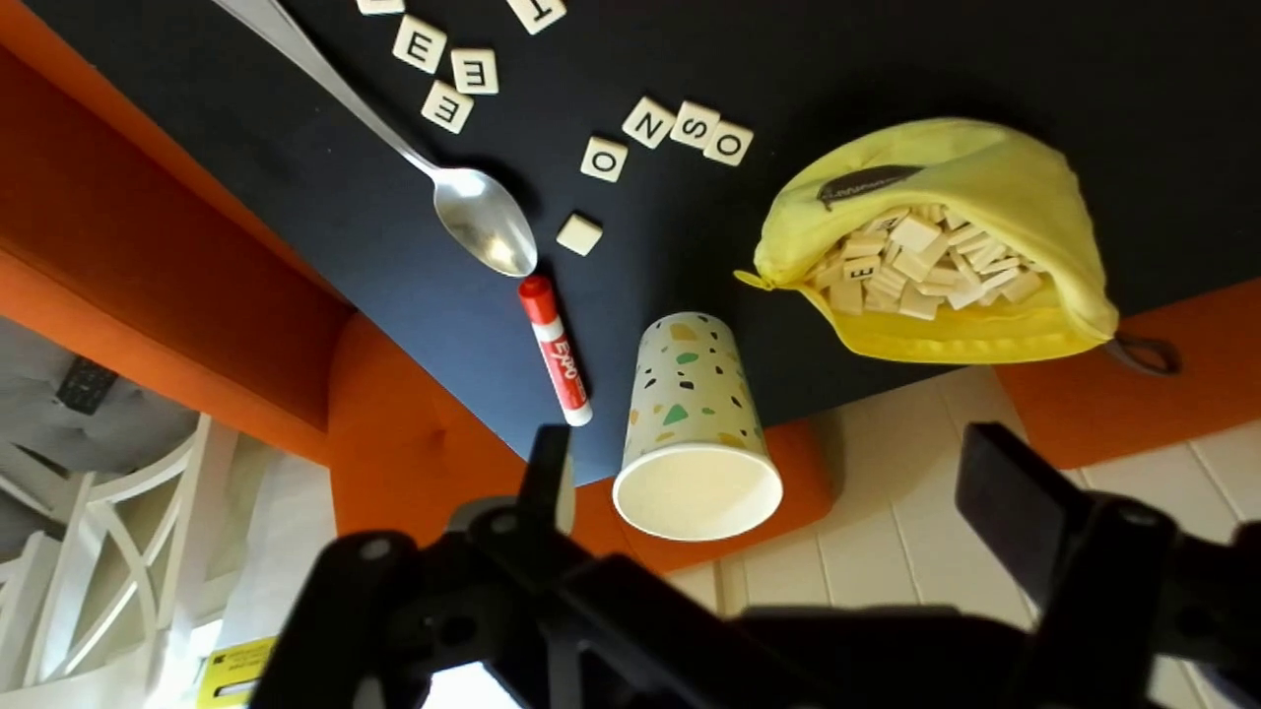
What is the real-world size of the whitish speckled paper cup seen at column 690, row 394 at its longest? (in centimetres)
12.6
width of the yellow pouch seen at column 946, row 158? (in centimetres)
15.5
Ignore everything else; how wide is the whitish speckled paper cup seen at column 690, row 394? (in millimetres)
73
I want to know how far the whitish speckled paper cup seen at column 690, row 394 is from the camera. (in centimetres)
37.3
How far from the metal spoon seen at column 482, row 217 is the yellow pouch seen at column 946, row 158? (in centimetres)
22.2
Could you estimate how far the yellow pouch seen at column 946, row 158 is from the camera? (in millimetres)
322
